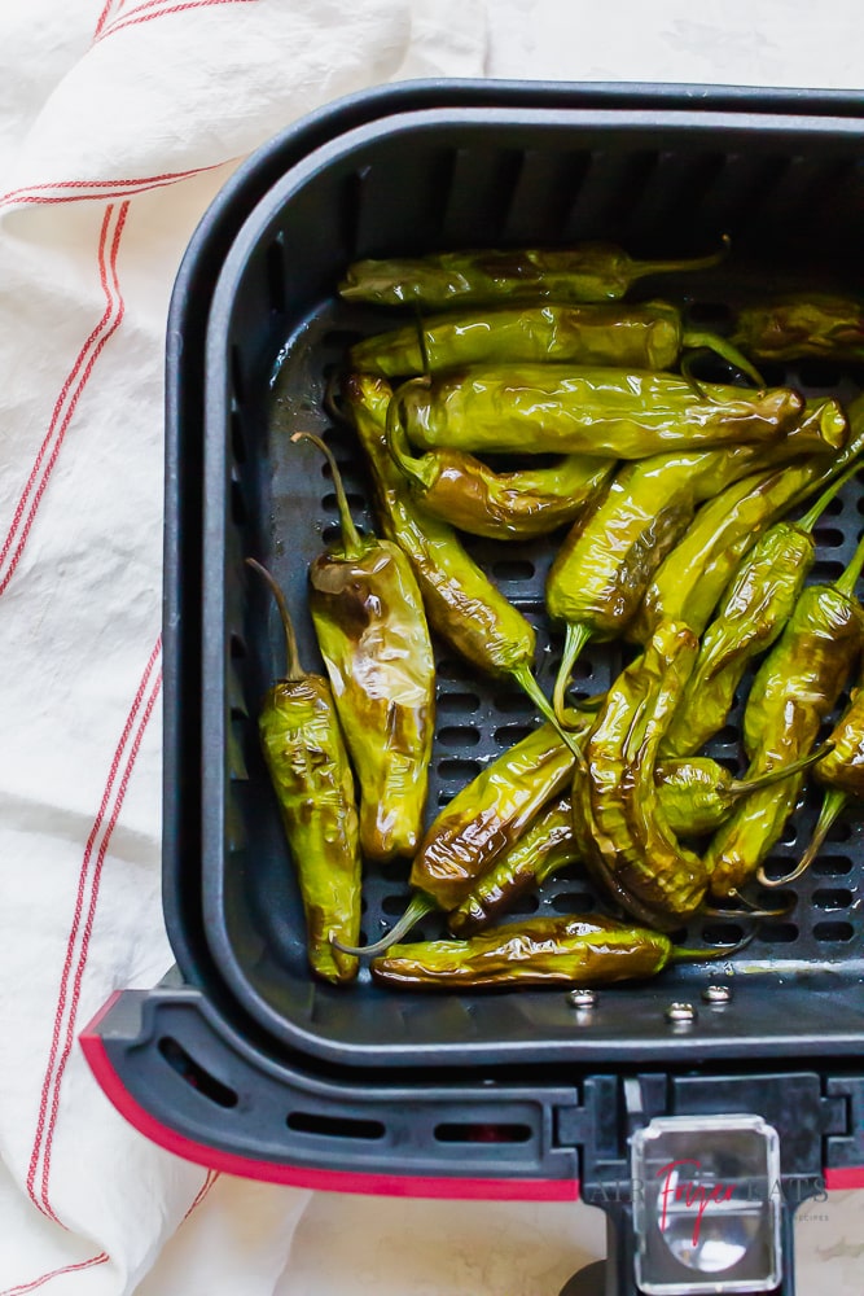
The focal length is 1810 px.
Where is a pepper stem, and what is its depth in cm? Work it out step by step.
Position in the image: (340, 497)
Edges: (312, 432), (359, 556)
Size in the image = sqrt((359 - 312)^2 + (556 - 432)^2) = 133 px
True size: about 3.2 cm
Depth = focal length * true size / size in the image = 1810 * 3.2 / 133 = 43.5 cm
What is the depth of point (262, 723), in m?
0.430
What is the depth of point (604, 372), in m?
0.440
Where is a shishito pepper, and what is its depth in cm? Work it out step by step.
Position in the image: (377, 674)
Edges: (315, 437), (404, 853)
Size in the image = sqrt((404 - 315)^2 + (853 - 437)^2) = 425 px
True size: about 10.3 cm
Depth = focal length * true size / size in the image = 1810 * 10.3 / 425 = 43.9 cm
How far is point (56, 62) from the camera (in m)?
0.457
